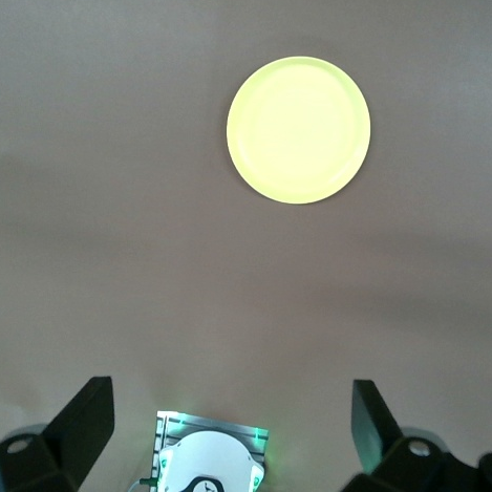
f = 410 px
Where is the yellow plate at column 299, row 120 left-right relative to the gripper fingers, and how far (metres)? 0.061 to the right
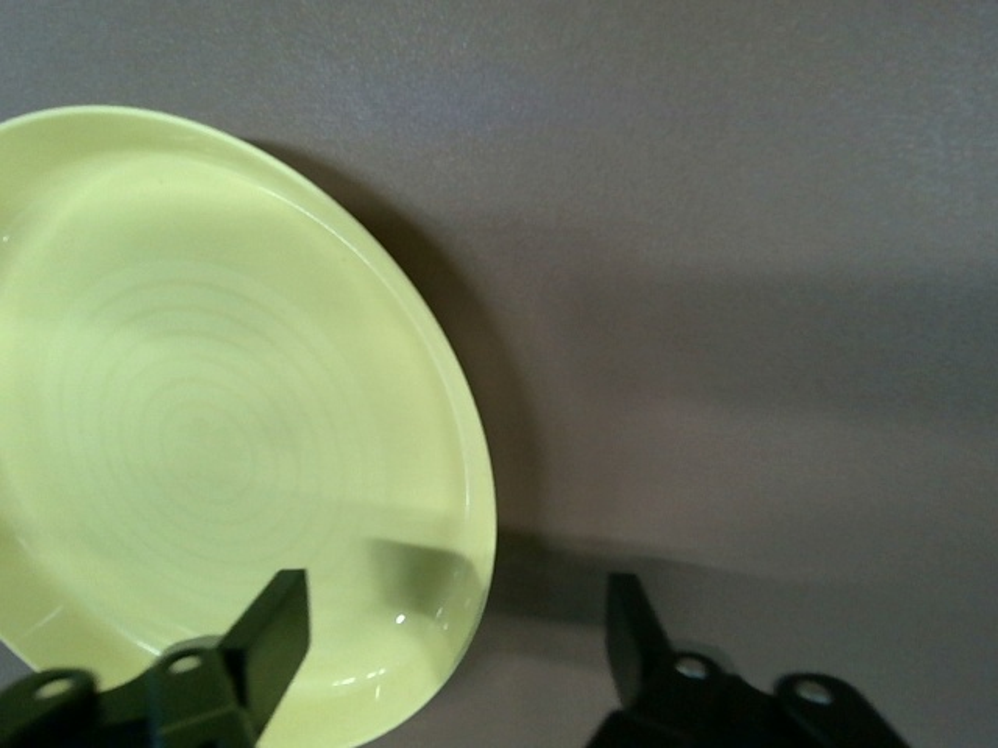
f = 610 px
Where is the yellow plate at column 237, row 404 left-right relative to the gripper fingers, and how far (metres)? 0.062 to the left
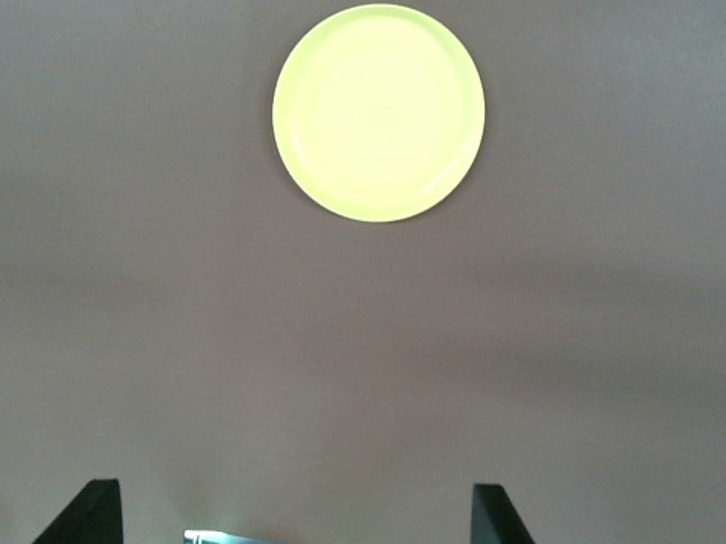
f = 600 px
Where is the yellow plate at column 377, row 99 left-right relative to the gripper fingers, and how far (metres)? 0.046 to the right
